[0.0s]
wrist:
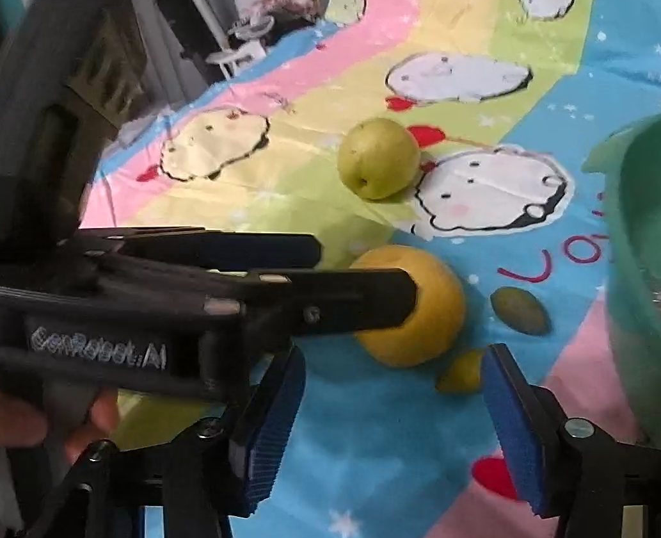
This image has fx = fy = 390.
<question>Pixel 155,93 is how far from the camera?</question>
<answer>The depth is 80.1 inches.</answer>
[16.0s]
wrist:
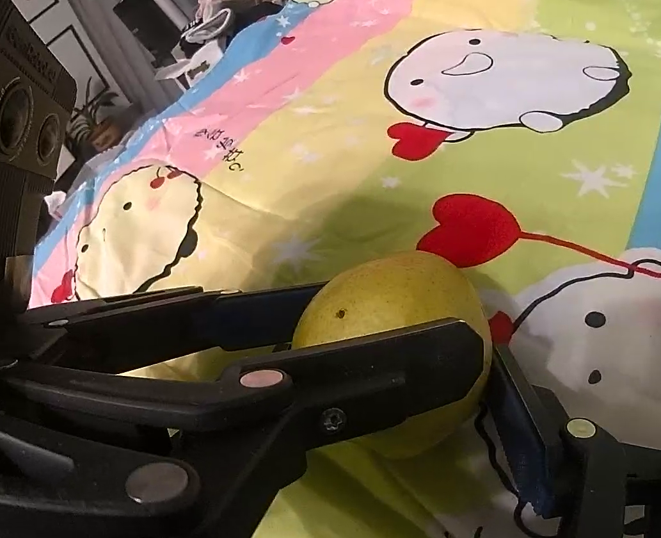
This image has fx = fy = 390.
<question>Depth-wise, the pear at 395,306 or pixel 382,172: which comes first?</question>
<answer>the pear at 395,306</answer>
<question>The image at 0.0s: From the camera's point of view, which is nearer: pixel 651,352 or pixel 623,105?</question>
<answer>Should be pixel 651,352.</answer>
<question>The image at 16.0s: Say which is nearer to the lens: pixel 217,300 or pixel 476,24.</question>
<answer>That would be pixel 217,300.</answer>
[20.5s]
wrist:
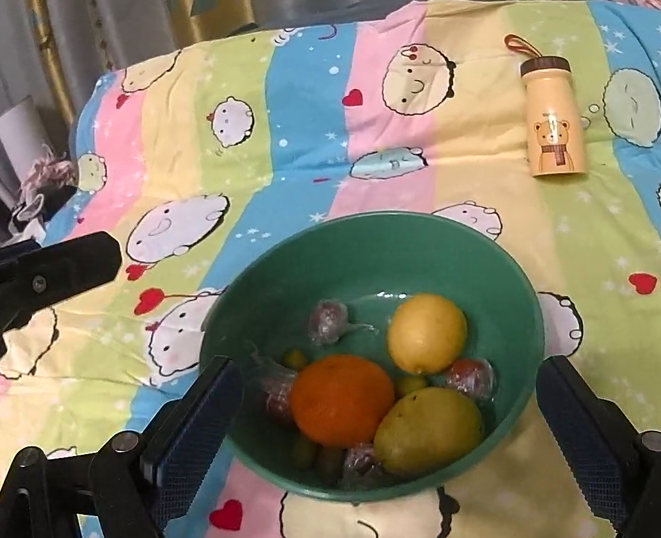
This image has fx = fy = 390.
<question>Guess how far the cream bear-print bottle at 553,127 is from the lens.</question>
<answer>I'd say 14.1 inches.</answer>
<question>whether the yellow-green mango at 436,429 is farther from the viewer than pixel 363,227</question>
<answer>no</answer>
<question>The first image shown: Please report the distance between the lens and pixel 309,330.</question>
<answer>Somewhere near 4.1 inches.</answer>
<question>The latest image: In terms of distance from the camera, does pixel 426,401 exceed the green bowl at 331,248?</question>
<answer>no</answer>
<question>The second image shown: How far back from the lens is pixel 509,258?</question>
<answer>Somewhere near 5.4 inches.</answer>
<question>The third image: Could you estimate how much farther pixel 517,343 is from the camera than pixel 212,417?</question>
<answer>Approximately 4.7 inches.</answer>
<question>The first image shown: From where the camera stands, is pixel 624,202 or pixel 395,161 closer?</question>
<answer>Pretty sure it's pixel 624,202.</answer>
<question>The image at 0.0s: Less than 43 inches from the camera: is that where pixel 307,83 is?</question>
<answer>yes</answer>
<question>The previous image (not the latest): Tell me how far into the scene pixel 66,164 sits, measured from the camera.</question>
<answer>Depth: 65.5 inches.</answer>
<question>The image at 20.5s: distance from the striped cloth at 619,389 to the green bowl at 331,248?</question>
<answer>Looks like 9.5 inches.</answer>
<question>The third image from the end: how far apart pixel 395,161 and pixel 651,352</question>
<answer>Best guess: 7.5 inches.</answer>
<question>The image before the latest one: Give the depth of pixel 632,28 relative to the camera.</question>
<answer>Roughly 7.8 inches.</answer>
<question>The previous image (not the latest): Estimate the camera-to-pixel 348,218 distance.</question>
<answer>Estimated at 7.2 inches.</answer>
